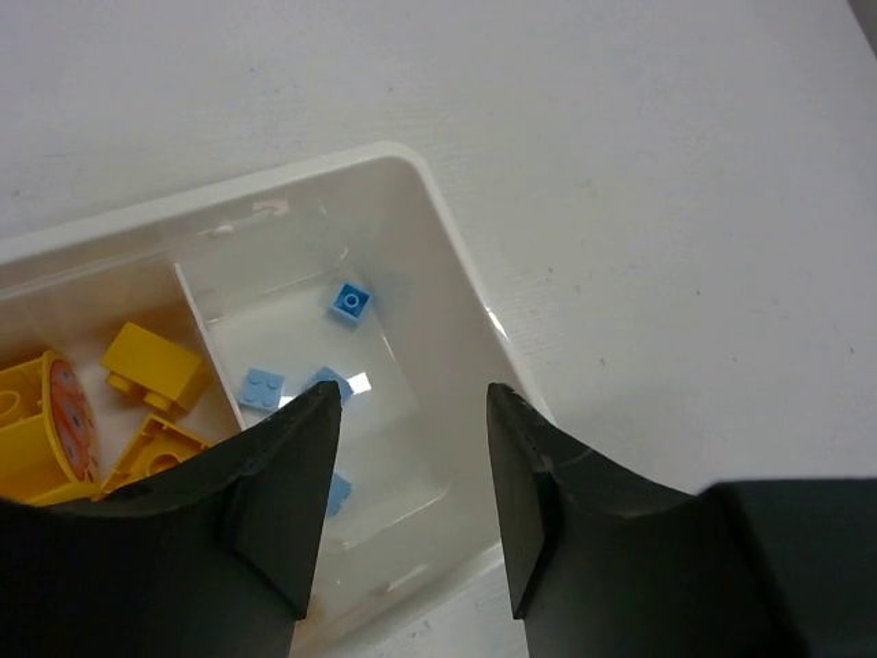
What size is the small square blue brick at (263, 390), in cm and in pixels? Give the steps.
Physical size ≈ 1.6 cm
Edges: (242, 385), (279, 394)
Apparent size = √((279 - 242)² + (394 - 385)²) = 38 px
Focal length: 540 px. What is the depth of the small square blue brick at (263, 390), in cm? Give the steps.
Depth = focal length × physical size / apparent size = 540 × 1.6 / 38 = 22.7 cm
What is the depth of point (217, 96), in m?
0.28
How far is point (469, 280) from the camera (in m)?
0.18
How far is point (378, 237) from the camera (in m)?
0.23
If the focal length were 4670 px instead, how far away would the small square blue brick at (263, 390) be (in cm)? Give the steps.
Depth = focal length × physical size / apparent size = 4670 × 1.6 / 38 = 196.6 cm
